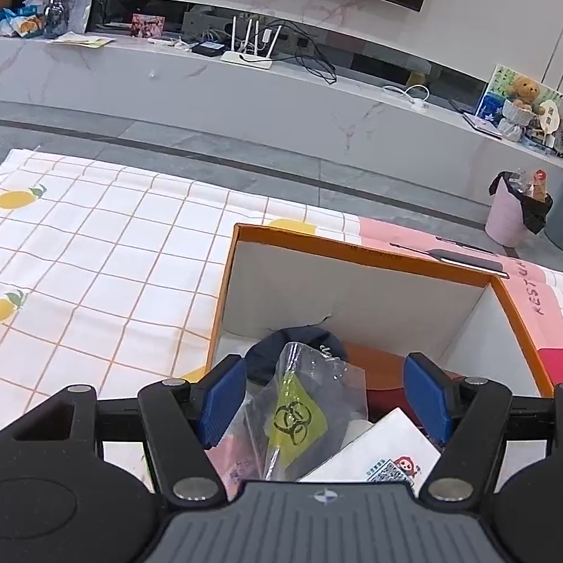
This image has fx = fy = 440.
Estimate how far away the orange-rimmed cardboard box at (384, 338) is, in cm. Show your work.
Real size ≈ 10.0 cm
Endpoints: (377, 390), (398, 254)
Size in the image = √((398 − 377)² + (390 − 254)²) = 138 px
Depth = focal length × real size / size in the image = 440 × 10.0 / 138 = 31.9 cm
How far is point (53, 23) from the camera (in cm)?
134.8
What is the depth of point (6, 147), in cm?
120.0
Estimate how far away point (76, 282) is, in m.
0.35
